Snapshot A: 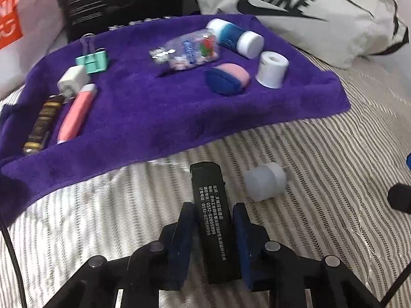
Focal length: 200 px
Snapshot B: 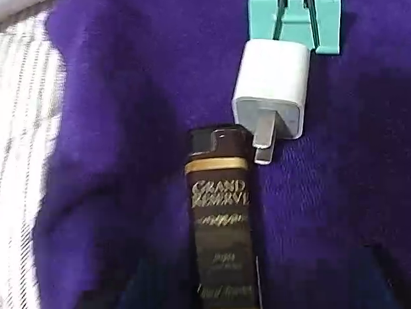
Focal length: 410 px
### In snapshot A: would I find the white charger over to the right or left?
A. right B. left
B

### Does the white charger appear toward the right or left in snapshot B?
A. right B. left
A

